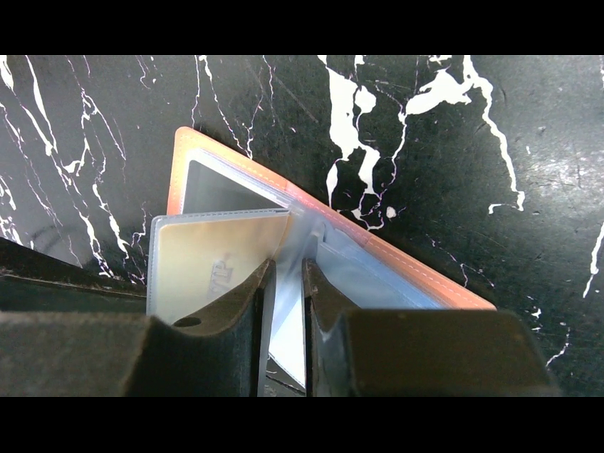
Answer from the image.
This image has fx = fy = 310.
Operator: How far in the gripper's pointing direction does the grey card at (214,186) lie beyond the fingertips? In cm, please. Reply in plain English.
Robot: 3.0 centimeters from the fingertips.
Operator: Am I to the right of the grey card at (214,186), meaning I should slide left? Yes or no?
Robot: Yes
